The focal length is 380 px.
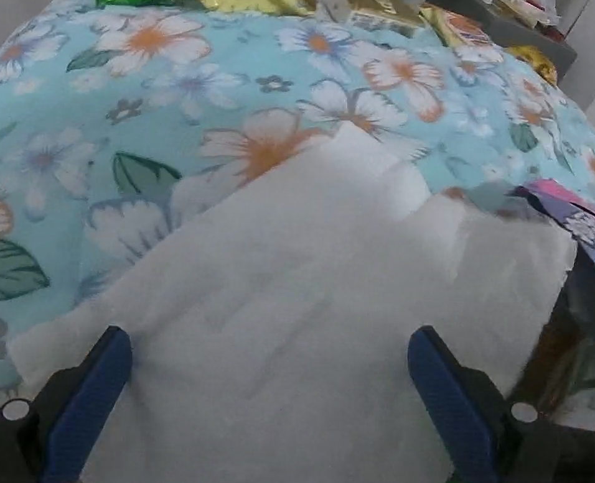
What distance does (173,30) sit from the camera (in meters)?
0.195

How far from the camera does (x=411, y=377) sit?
0.383 feet

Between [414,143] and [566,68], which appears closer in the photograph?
[414,143]

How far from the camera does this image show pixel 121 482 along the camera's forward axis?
8.1cm

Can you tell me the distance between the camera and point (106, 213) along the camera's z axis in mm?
124

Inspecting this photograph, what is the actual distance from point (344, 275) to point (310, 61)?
13.7 centimetres

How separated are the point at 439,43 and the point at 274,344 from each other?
32.6 centimetres

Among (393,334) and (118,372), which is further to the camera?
(393,334)

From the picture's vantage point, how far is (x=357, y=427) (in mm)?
106

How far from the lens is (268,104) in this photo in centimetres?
17.3

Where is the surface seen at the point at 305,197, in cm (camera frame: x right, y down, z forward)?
(0.3, -1.7, 14.8)

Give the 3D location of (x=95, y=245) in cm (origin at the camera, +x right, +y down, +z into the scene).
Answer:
(-6.8, 0.2, 11.7)

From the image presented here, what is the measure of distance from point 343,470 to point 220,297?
6.7 centimetres

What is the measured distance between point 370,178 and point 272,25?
0.133 m

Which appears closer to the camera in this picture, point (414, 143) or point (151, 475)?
point (151, 475)

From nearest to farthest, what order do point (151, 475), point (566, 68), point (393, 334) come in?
point (151, 475) → point (393, 334) → point (566, 68)

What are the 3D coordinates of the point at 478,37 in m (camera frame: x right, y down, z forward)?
(0.199, -0.214, 0.333)

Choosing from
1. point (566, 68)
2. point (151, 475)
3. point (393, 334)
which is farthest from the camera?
point (566, 68)

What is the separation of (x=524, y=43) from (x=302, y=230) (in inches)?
47.05

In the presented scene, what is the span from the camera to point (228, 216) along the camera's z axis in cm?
13.5

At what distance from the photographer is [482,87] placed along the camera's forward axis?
250 millimetres

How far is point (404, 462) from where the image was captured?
4.02 inches

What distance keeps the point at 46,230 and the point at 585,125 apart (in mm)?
455
